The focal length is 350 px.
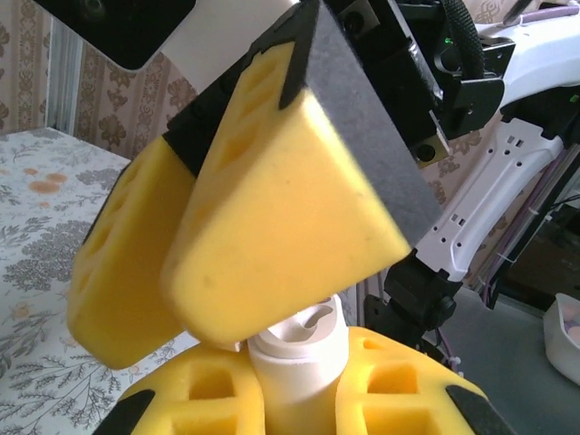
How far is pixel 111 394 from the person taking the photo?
0.315 metres

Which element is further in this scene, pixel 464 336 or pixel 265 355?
pixel 464 336

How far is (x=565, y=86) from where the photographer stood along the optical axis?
13.89 inches

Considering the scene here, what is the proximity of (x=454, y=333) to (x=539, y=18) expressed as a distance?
19.26 inches

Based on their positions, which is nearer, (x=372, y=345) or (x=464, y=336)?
(x=372, y=345)

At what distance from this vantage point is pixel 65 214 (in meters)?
0.512

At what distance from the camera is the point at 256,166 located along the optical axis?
0.052 metres

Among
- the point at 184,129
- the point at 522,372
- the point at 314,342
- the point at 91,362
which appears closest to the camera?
the point at 314,342

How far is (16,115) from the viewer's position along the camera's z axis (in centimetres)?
70.2

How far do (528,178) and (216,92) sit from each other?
399mm

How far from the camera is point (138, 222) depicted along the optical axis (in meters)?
0.084

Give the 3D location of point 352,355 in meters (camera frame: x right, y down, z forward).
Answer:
(0.012, 0.028, 0.073)

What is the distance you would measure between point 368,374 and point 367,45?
92 millimetres

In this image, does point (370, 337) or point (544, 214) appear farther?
point (544, 214)

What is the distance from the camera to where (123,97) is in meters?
0.767

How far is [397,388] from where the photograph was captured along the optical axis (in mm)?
71

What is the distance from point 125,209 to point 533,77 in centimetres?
32.5

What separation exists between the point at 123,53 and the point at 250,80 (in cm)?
6.7

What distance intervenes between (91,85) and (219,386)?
0.883 meters

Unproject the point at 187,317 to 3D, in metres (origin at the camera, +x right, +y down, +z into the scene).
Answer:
(-0.016, 0.015, 0.054)

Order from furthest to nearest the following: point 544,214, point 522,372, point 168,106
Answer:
point 168,106
point 544,214
point 522,372

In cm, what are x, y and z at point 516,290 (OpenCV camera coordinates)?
(59.3, 19.2, 93.0)

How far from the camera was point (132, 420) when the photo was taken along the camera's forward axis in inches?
2.12
